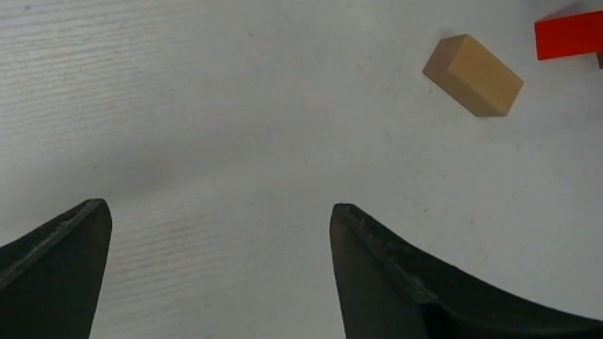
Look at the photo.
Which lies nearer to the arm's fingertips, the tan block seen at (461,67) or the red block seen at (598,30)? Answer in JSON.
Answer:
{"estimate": "tan block"}
